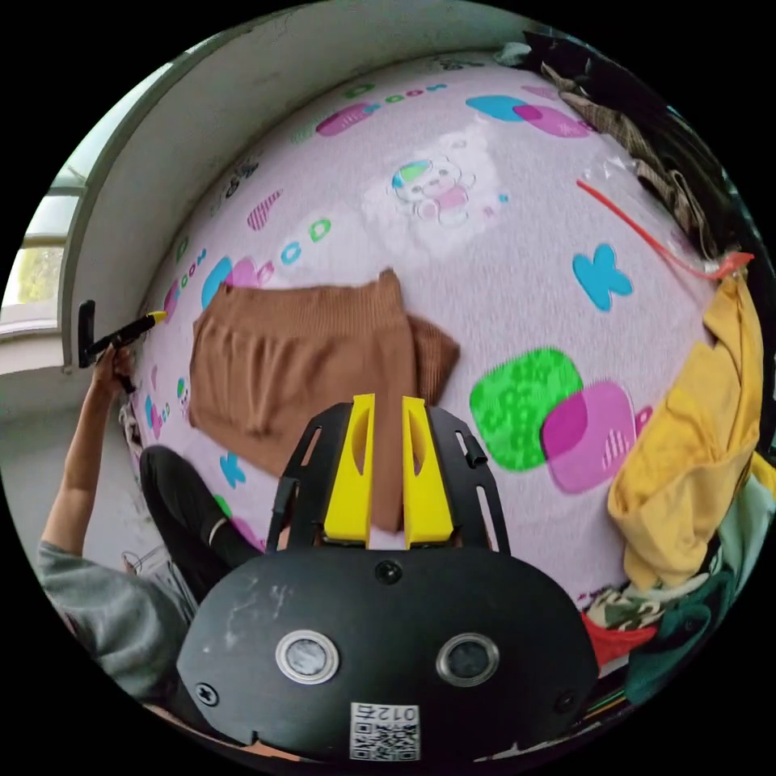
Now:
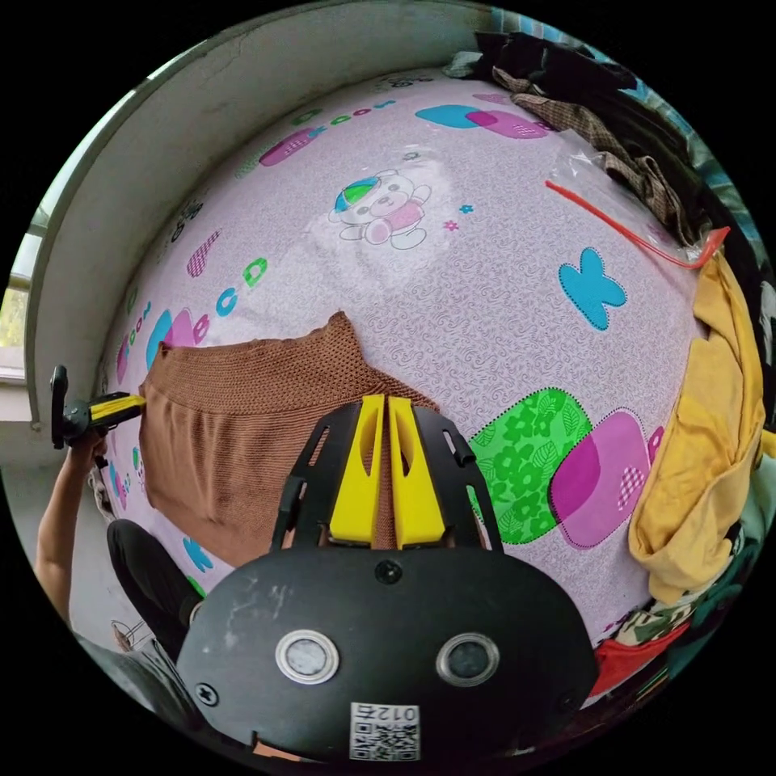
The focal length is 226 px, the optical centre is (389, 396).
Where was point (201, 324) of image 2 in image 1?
[265, 270]
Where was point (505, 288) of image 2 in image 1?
[526, 265]
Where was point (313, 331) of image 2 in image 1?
[368, 283]
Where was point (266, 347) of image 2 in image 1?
[327, 291]
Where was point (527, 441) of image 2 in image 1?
[527, 385]
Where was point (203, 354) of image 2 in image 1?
[268, 294]
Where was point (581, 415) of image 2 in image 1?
[575, 374]
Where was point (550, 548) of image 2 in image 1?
[537, 482]
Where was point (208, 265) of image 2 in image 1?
[271, 221]
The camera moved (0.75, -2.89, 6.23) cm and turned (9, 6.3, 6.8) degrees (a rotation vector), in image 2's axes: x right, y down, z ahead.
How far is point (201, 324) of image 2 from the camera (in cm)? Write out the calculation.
Match in image 1: (265, 270)
Lens distortion: too large to triangulate
Depth by eye ≈ 24.3 cm
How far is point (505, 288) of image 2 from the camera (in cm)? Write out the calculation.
Match in image 1: (526, 265)
Lens distortion: too large to triangulate
Depth by eye ≈ 16.7 cm
